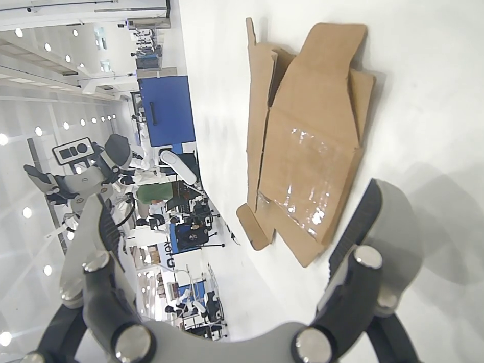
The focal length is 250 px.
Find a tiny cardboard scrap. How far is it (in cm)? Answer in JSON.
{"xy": [309, 104], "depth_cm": 15.2}
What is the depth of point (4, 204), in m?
4.57
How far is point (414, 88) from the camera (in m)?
0.10
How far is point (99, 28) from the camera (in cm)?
587.7
